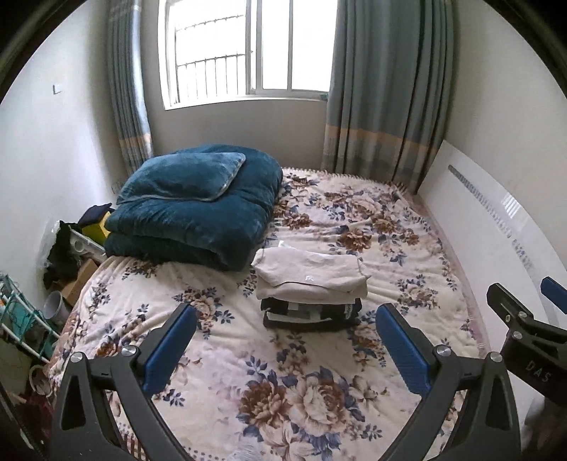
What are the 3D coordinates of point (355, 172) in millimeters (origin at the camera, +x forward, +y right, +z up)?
(1605, 557, 542)

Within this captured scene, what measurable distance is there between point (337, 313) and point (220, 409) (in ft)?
1.510

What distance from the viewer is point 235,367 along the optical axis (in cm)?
57.3

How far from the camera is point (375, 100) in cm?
117.7

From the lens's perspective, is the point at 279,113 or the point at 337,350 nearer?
the point at 337,350

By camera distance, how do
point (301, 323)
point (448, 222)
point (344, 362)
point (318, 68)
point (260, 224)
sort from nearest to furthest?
point (344, 362)
point (301, 323)
point (260, 224)
point (448, 222)
point (318, 68)

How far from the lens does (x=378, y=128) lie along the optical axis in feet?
4.298

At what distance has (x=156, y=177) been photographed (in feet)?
3.030

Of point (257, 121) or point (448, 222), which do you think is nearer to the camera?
point (448, 222)

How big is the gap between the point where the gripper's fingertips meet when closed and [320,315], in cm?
54.1

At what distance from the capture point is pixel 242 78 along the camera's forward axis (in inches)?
56.15

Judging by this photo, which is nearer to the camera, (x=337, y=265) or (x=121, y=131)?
(x=337, y=265)

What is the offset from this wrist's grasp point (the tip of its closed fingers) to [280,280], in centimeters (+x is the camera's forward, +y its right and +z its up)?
(46.8, -1.3, -7.4)

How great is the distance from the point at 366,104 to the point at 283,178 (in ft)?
2.661

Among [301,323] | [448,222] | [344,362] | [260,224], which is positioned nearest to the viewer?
[344,362]

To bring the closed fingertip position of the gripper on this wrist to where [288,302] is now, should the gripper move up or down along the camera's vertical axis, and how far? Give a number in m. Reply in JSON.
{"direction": "down", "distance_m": 0.142}

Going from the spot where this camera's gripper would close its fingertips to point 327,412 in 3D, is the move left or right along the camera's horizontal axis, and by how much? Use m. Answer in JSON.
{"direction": "right", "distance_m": 0.121}

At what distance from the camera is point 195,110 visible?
1.460 meters

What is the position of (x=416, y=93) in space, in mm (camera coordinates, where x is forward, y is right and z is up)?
(1046, 911, 1029)

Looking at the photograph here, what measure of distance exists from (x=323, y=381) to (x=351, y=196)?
1.036 meters

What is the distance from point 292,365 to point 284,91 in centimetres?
175.1

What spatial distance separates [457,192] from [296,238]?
105.7 centimetres

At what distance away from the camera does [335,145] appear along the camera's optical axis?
1467mm

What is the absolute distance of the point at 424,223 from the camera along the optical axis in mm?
1105

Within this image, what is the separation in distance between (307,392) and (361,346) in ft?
0.772

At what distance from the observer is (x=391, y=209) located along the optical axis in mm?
1191

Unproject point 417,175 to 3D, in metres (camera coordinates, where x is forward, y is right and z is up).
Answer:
(1.445, 1.048, 0.521)
